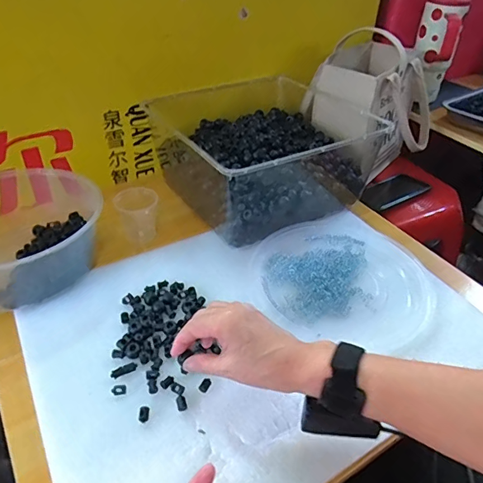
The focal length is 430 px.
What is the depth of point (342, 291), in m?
0.623
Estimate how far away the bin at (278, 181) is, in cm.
76.7
